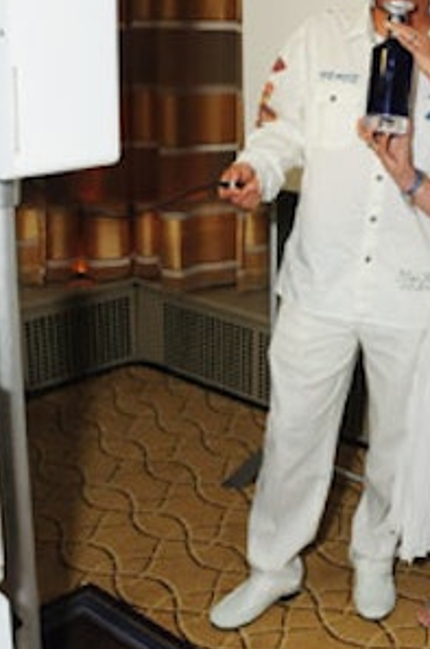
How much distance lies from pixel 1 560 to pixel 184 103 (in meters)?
2.17

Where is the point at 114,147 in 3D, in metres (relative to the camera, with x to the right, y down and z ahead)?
(-0.13, -0.24, 1.44)

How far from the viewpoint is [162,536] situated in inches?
101

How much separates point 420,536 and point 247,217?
4.77 ft

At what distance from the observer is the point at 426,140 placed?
6.64 feet

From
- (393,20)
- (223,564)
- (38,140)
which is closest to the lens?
(38,140)

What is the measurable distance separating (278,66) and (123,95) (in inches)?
51.7

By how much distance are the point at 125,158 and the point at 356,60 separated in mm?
1513

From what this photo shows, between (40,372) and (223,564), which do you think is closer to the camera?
(223,564)

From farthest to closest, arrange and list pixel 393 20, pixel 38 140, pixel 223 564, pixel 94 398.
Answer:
1. pixel 94 398
2. pixel 223 564
3. pixel 393 20
4. pixel 38 140

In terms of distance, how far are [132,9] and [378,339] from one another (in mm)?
1708

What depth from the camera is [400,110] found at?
1.87m

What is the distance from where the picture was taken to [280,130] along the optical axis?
2.13 m

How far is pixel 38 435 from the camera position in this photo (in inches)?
121

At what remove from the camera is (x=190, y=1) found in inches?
126

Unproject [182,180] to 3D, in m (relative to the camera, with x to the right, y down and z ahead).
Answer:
(-0.10, -0.45, 3.37)

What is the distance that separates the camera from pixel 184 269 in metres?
3.39

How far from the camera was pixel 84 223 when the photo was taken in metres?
3.48

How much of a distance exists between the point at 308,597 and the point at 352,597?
0.30ft

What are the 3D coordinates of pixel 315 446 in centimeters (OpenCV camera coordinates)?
(20, 24, 218)

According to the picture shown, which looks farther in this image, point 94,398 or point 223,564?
point 94,398

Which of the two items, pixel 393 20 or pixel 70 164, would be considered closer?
pixel 70 164

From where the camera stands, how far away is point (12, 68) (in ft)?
4.20
